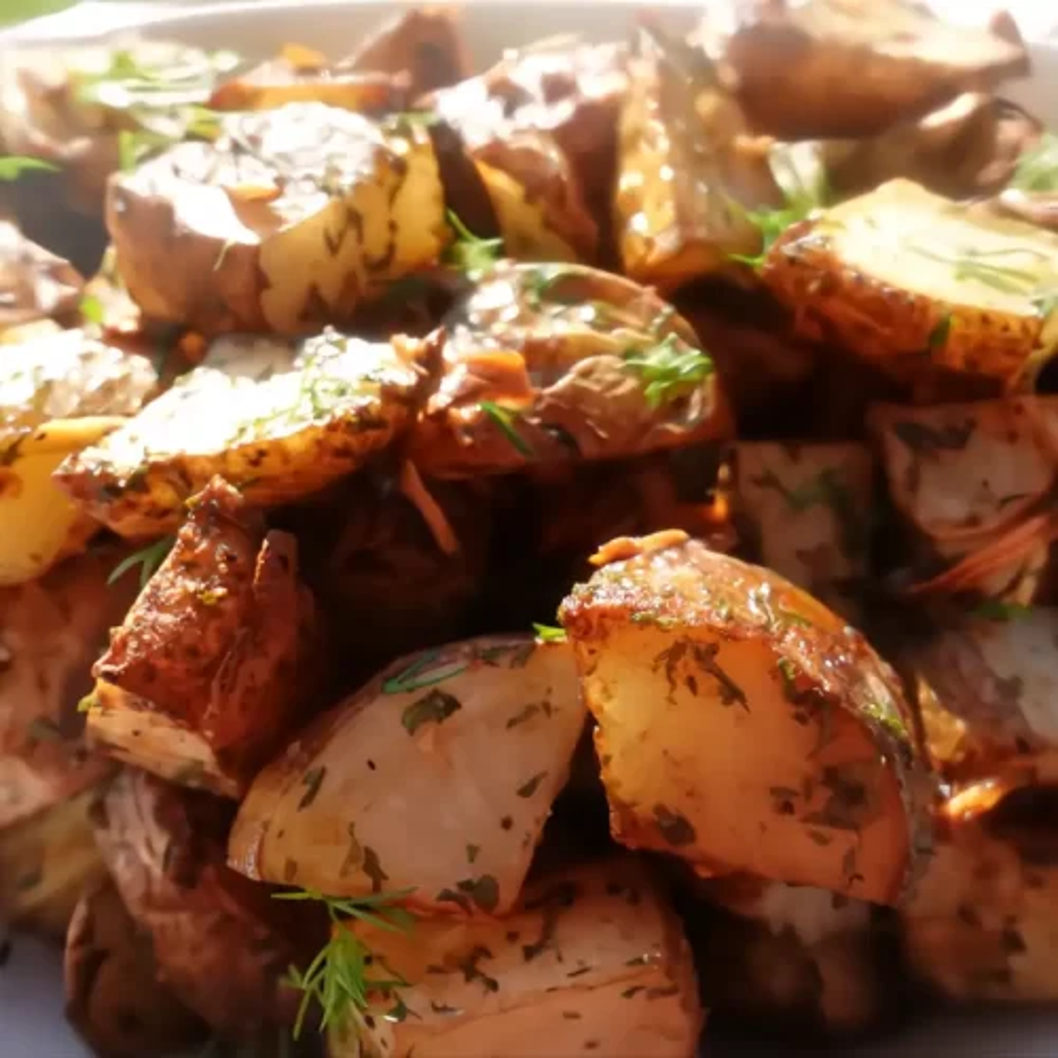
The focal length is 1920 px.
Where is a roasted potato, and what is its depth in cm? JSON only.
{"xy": [254, 428], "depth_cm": 21.2}
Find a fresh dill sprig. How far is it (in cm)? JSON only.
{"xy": [350, 959], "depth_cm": 20.2}
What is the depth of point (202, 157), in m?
0.24
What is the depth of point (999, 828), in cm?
21.7
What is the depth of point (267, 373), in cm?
22.2
